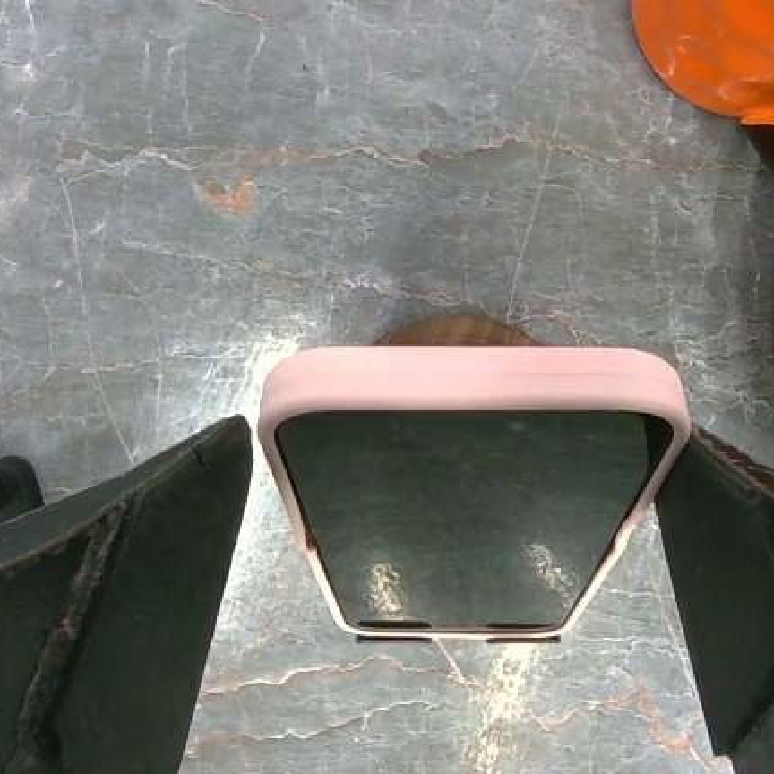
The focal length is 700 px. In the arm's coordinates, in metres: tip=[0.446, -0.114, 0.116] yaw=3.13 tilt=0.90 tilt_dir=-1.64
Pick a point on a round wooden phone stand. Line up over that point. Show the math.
Round wooden phone stand: pixel (455, 330)
Where the gripper would land: (448, 434)
Offset right in the image ~ 0.008 m
Offset up in the image ~ 0.026 m
Image right, in the arm's axes = (cos(yaw), sin(yaw)) = (cos(3.13), sin(3.13)) = (-1.000, 0.012)
Image up, in the arm's axes = (-sin(yaw), cos(yaw)) = (-0.012, -1.000)
Move = offset right * image right + offset up * image up = 0.008 * (-1.000, 0.012) + 0.026 * (-0.012, -1.000) = (-0.008, -0.026) m
Goal = tip + move = (0.446, -0.114) + (-0.008, -0.026) = (0.438, -0.140) m
Length of the move = sqrt((-0.008)**2 + (-0.026)**2) = 0.027 m
Already lined up (within 0.02 m)? 0.027 >= 0.02, so no
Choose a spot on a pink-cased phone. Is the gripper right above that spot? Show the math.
Pink-cased phone: pixel (377, 380)
Where the gripper would land: (448, 434)
Offset right in the image ~ -0.013 m
Offset up in the image ~ 0.013 m
Image right, in the arm's axes = (cos(yaw), sin(yaw)) = (cos(3.13), sin(3.13)) = (-1.000, 0.012)
Image up, in the arm's axes = (-sin(yaw), cos(yaw)) = (-0.012, -1.000)
Move = offset right * image right + offset up * image up = -0.013 * (-1.000, 0.012) + 0.013 * (-0.012, -1.000) = (0.013, -0.013) m
Goal = tip + move = (0.446, -0.114) + (0.013, -0.013) = (0.459, -0.127) m
Length of the move = sqrt(0.013**2 + (-0.013)**2) = 0.018 m
Lined up (within 0.02 m)? 0.018 < 0.02, so yes
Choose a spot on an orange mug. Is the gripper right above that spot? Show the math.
Orange mug: pixel (762, 11)
Where the gripper would land: (448, 434)
Offset right in the image ~ 0.083 m
Offset up in the image ~ 0.105 m
Image right, in the arm's axes = (cos(yaw), sin(yaw)) = (cos(3.13), sin(3.13)) = (-1.000, 0.012)
Image up, in the arm's axes = (-sin(yaw), cos(yaw)) = (-0.012, -1.000)
Move = offset right * image right + offset up * image up = 0.083 * (-1.000, 0.012) + 0.105 * (-0.012, -1.000) = (-0.084, -0.104) m
Goal = tip + move = (0.446, -0.114) + (-0.084, -0.104) = (0.362, -0.218) m
Length of the move = sqrt((-0.084)**2 + (-0.104)**2) = 0.134 m
Lined up (within 0.02 m)? 0.134 >= 0.02, so no
